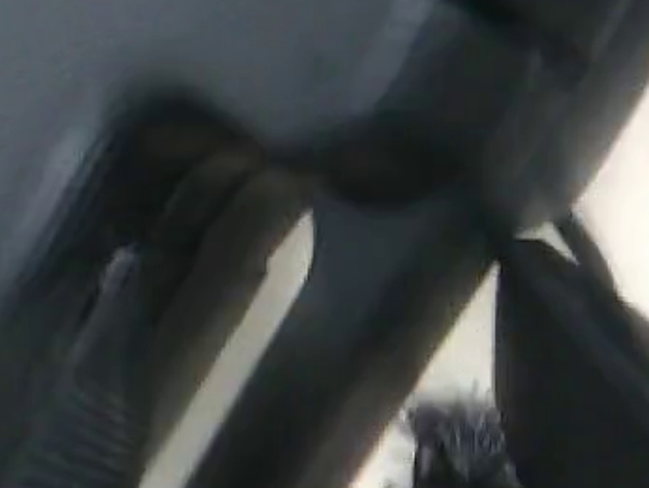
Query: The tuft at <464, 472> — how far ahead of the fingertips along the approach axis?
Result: Along the gripper's pointing direction, the tuft at <464, 472> lies ahead of the fingertips by 10.7 centimeters.
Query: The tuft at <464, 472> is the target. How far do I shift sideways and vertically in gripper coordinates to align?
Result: The sideways and vertical offset from the gripper's axis to the tuft at <464, 472> is 4.2 centimeters to the right and 11.4 centimeters down.
